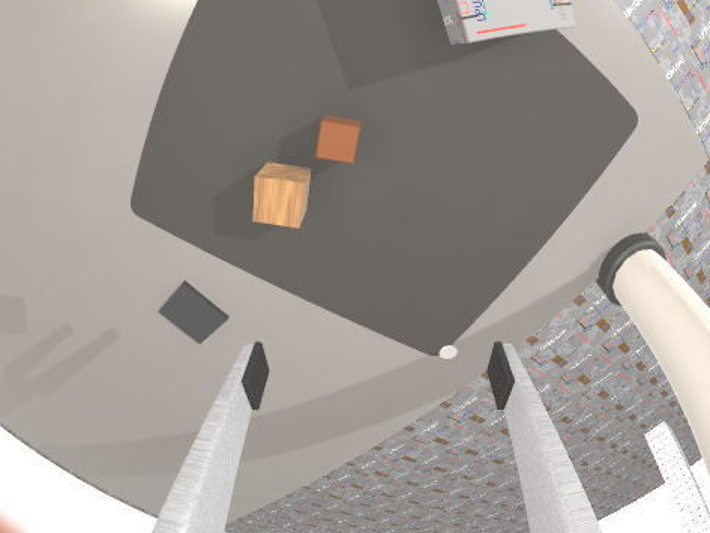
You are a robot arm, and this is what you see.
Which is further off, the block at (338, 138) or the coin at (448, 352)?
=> The coin.
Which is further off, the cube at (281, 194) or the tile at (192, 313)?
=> The tile.
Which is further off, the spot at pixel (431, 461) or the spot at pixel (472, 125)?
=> The spot at pixel (431, 461).
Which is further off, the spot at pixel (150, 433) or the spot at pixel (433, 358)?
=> The spot at pixel (150, 433).
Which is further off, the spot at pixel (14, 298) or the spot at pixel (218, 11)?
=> The spot at pixel (14, 298).
